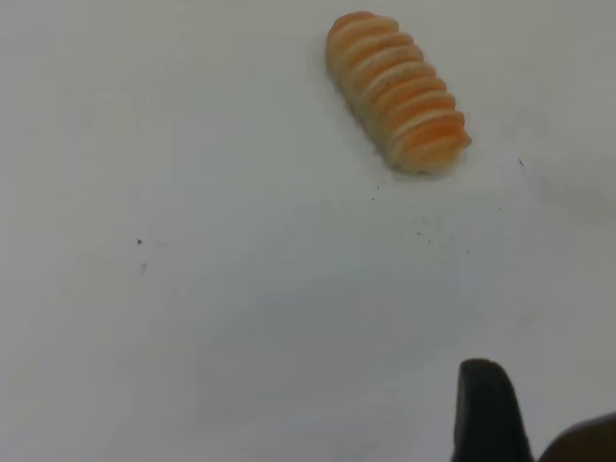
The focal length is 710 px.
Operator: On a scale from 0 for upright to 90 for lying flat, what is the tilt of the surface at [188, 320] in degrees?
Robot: About 90 deg.
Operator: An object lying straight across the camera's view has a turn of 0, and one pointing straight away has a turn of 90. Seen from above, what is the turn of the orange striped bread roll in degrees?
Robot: About 66 deg.
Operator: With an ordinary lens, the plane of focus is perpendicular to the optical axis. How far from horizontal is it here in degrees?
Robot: About 30 deg.
